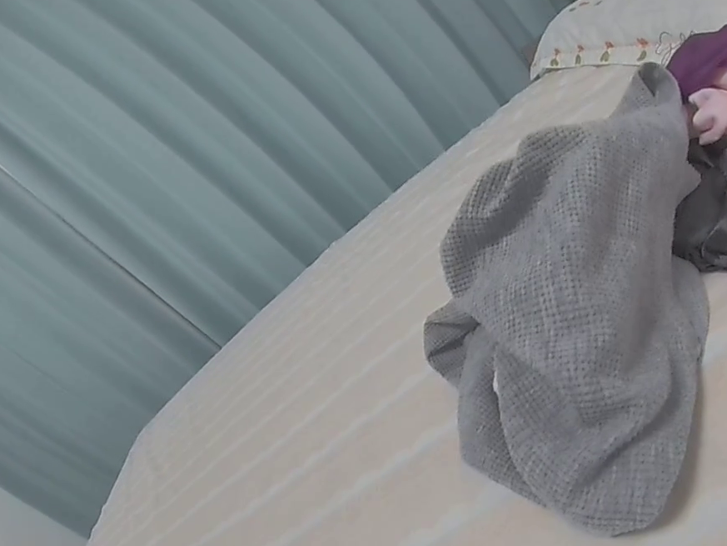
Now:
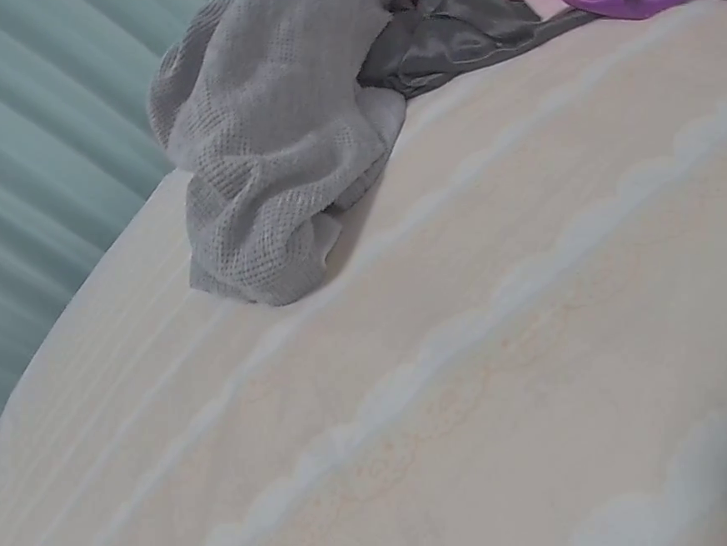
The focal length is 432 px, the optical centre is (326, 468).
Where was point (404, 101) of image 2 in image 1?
[700, 278]
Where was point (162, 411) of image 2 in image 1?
out of view
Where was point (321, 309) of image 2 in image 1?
out of view
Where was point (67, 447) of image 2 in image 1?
out of view
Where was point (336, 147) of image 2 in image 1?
[676, 359]
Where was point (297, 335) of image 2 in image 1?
out of view
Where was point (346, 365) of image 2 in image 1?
out of view
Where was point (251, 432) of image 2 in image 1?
out of view
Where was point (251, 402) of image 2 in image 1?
out of view
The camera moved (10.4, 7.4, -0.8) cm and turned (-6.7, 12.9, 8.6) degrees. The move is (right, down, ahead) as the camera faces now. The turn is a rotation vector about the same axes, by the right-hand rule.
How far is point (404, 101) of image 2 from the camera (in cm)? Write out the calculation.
In image 1: (700, 278)
Lens distortion: too large to triangulate
Depth by eye ≈ 22.5 cm
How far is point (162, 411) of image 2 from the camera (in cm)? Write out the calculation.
In image 1: out of view, so can't triangulate
Depth by eye ≈ 25.6 cm
